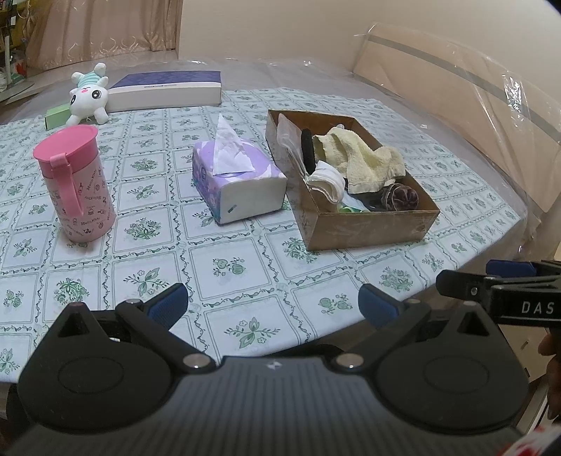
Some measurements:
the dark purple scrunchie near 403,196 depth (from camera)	385 mm
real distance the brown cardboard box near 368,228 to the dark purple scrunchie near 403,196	109 mm
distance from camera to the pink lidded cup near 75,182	239 mm
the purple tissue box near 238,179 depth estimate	319 mm
